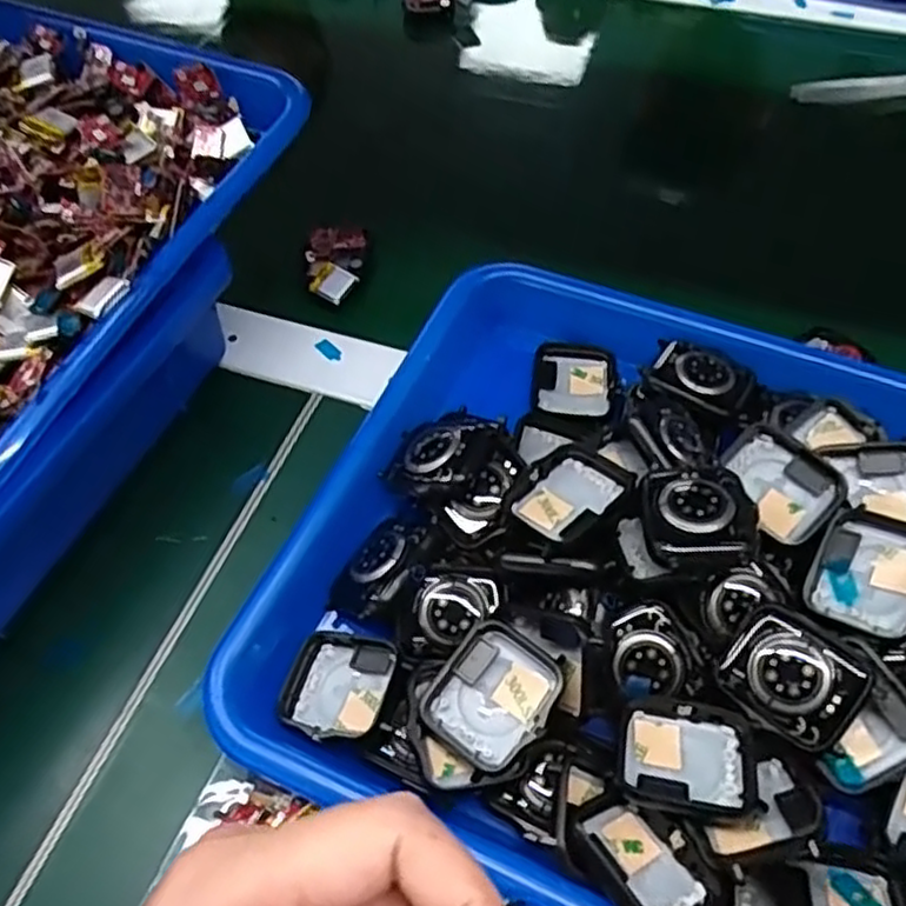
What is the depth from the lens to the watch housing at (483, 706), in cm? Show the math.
Opposite edges: (535, 644), (452, 750)
Real size across the line of sight ~ 4.4 cm
Size in the image = sqrt((535 - 452)**2 + (750 - 644)**2) = 135 px
Focal length ~ 810 px
Distance from the camera = focal length * real size / size in the image = 810 * 4.4 / 135 = 26.4 cm
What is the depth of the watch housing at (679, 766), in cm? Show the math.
Opposite edges: (619, 761), (756, 761)
Real size across the line of sight ~ 4.3 cm
Size in the image = 756 - 619 = 137 px
Distance from the camera = focal length * real size / size in the image = 810 * 4.3 / 137 = 25.4 cm
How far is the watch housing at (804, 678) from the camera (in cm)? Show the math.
Opposite edges: (735, 639), (854, 719)
Real size across the line of sight ~ 4.6 cm
Size in the image = sqrt((854 - 735)**2 + (719 - 639)**2) = 143 px
Distance from the camera = focal length * real size / size in the image = 810 * 4.6 / 143 = 26.1 cm
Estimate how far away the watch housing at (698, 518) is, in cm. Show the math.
Opposite edges: (640, 518), (757, 518)
Real size across the line of sight ~ 3.9 cm
Size in the image = 757 - 640 = 117 px
Distance from the camera = focal length * real size / size in the image = 810 * 3.9 / 117 = 27.0 cm
